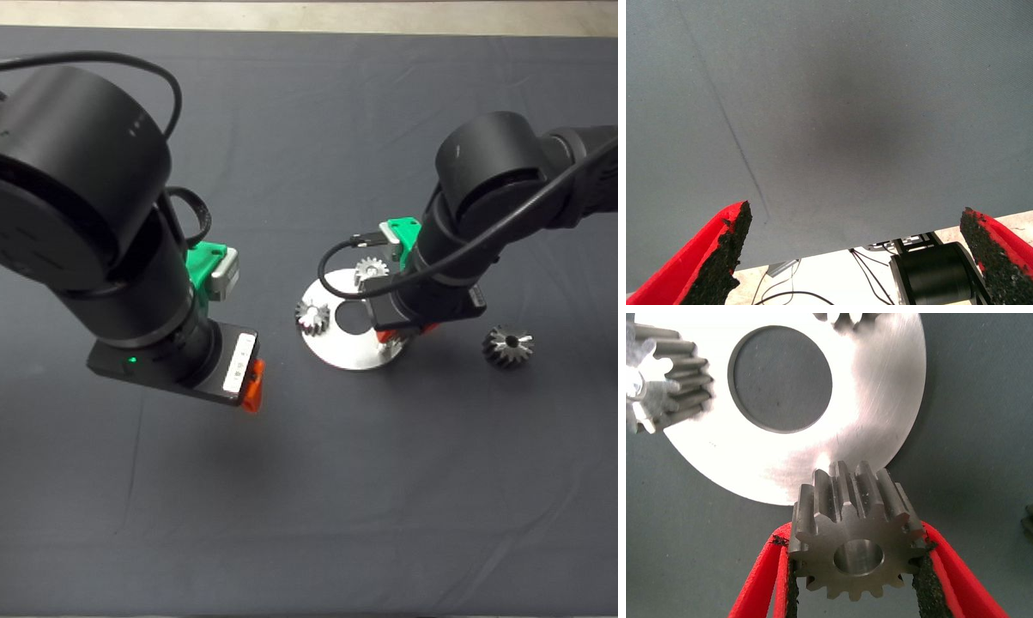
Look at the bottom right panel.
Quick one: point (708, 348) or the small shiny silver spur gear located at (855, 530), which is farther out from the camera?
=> point (708, 348)
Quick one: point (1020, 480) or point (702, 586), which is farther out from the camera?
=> point (702, 586)
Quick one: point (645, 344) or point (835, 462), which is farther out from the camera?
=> point (835, 462)
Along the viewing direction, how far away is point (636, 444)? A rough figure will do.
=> 14 centimeters
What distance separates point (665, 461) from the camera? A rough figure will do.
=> 15 centimeters
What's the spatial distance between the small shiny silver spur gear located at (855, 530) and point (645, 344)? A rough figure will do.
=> 10 centimeters
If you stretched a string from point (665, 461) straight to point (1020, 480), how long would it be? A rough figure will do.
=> 21 centimeters
